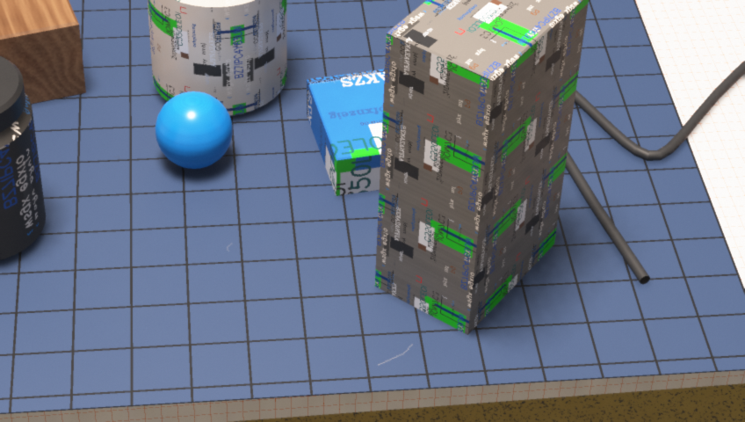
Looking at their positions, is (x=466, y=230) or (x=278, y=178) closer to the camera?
(x=466, y=230)

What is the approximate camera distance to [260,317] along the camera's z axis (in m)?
0.88

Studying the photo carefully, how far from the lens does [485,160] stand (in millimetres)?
797

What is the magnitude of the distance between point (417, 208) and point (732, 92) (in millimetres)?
281

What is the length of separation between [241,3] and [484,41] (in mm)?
203

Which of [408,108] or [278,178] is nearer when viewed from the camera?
[408,108]

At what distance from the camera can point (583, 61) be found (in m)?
1.05

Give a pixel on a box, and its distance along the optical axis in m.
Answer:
(473, 149), 0.798 m

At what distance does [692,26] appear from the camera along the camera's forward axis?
3.556ft

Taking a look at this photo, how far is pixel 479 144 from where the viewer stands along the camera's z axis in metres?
0.79

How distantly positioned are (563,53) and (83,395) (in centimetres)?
28.5

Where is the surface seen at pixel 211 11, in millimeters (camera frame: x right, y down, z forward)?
(-88, -109, 943)

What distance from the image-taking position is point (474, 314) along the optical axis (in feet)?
2.86

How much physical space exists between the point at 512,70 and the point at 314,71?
0.28m

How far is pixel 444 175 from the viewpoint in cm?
82.0

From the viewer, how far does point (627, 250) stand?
91.9 centimetres

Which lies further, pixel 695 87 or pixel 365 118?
pixel 695 87

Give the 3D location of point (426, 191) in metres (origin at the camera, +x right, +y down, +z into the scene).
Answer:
(0.026, -0.010, 0.834)
